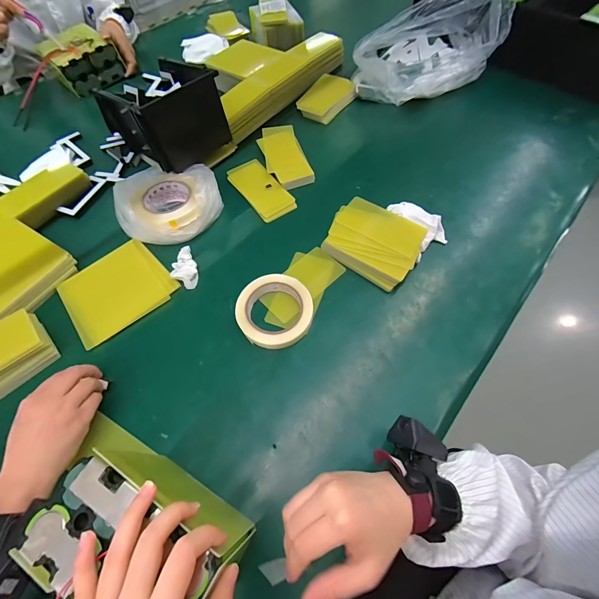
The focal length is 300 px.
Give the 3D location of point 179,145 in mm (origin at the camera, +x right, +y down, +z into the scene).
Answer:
(-211, -271, 530)

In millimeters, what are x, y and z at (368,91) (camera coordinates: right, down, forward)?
(153, -462, 668)

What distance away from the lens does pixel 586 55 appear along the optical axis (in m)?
0.639

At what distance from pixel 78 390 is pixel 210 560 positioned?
0.852ft

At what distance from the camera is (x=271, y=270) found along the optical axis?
49.6 centimetres

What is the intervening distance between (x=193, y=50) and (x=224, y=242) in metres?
0.631

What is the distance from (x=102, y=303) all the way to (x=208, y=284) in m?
0.164

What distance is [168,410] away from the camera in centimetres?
39.9

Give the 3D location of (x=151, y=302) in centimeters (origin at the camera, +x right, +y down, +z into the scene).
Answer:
(-23.3, 0.5, 47.3)

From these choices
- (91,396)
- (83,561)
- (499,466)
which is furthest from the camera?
(91,396)

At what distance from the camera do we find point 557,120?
62.3 cm

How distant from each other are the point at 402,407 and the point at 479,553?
0.151 metres

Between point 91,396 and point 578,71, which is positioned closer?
point 91,396

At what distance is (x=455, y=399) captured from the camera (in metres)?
0.386

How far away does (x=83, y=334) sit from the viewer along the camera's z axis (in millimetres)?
444

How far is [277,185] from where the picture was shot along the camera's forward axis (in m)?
0.571

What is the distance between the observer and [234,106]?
62.3 cm

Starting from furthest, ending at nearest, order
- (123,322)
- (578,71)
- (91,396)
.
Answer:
1. (578,71)
2. (123,322)
3. (91,396)

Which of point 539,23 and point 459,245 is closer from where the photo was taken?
point 459,245

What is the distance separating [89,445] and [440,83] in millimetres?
870

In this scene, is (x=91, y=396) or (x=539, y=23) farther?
(x=539, y=23)

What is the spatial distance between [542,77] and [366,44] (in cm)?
43.6

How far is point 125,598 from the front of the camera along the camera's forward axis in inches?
7.20
